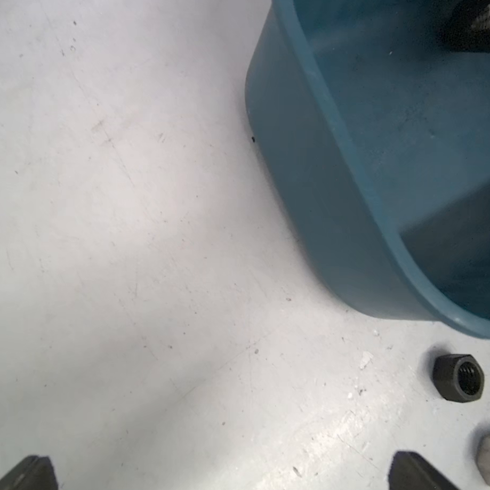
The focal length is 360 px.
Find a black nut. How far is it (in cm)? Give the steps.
Position in the image: (458, 377)
Edge pixels: (432, 378), (483, 378)
Apparent size = 483 - 432 = 51 px
True size ≈ 2.6 cm
Distance = focal length × true size / apparent size = 360 × 2.6 / 51 = 18.4 cm
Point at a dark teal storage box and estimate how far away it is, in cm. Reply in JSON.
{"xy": [476, 179], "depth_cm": 21.4}
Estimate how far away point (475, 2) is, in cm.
18.9
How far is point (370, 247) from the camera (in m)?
0.116
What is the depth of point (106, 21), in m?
0.165
